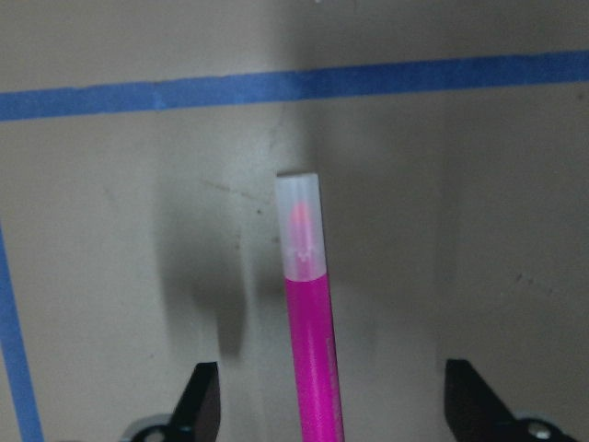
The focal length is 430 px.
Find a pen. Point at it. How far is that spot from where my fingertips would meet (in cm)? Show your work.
Where the fingertips would meet: at (330, 375), depth ≈ 16.0 cm
Pen: at (310, 350), depth ≈ 15.5 cm
Ahead = object depth - fingertip depth = 15.5 - 16.0 = -0.5 cm
Right of the fingertips ≈ -0.7 cm
Down from the fingertips ≈ -1.1 cm
Distance = sqrt(ahead^2 + right^2 + down^2) = sqrt((-0.5)^2 + (-0.7)^2 + (-1.1)^2) = 1.4 cm
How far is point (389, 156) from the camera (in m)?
0.15
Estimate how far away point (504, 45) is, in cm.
14.0
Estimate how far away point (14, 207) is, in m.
0.16
